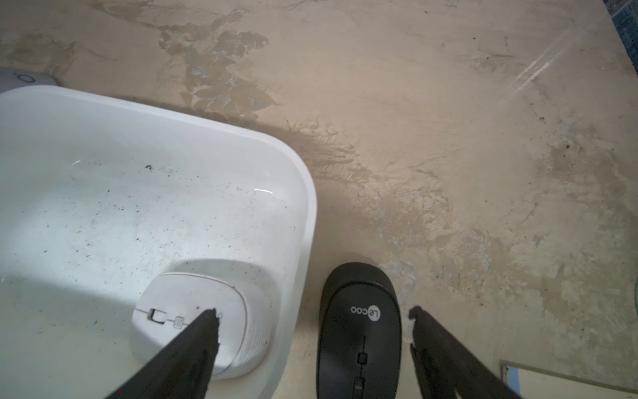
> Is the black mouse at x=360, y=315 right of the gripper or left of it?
right
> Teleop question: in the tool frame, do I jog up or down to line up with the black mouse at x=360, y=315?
down
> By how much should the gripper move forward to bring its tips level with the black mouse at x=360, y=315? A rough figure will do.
~42 millimetres
